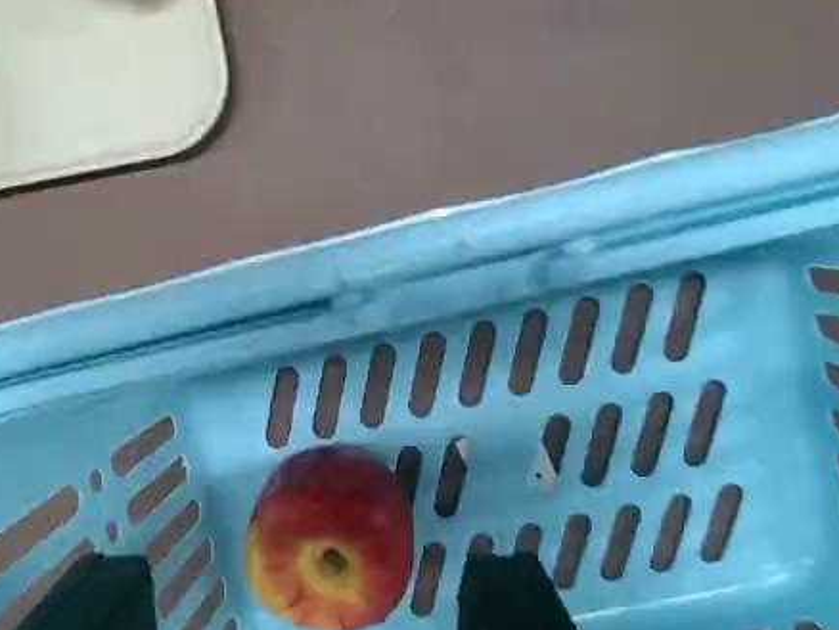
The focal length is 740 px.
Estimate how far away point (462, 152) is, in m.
0.30
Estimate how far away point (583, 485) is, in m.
0.32
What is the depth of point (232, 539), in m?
0.33
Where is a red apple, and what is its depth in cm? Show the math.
Pixel: (328, 537)
Opposite edges: (248, 540), (412, 540)
Span in pixels = 412 - 248 = 164 px
True span ≈ 6.2 cm
Depth = focal length · true span / span in pixels = 740 · 6.2 / 164 = 28.0 cm
